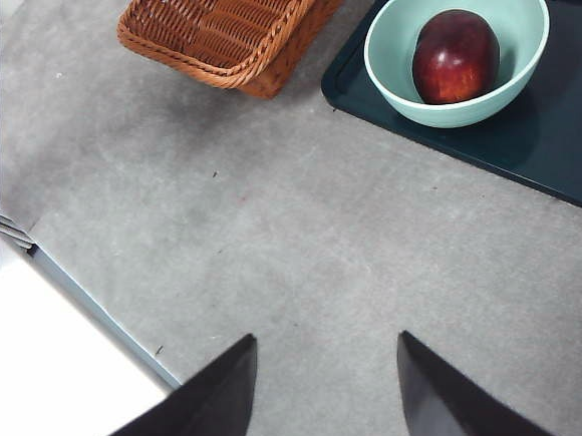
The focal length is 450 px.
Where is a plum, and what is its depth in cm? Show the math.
Position in the image: (456, 57)
Endpoints: (413, 57), (499, 57)
Apparent span = 499 - 413 = 86 px
Physical span: about 5.6 cm
Depth = focal length * physical span / apparent span = 450 * 5.6 / 86 = 29.3 cm
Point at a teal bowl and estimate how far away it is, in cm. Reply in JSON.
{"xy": [392, 75], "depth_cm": 33.7}
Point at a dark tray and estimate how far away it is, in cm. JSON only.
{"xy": [568, 150], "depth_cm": 30.6}
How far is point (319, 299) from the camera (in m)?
0.331
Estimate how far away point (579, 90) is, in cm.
31.9
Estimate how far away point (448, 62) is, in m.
0.300
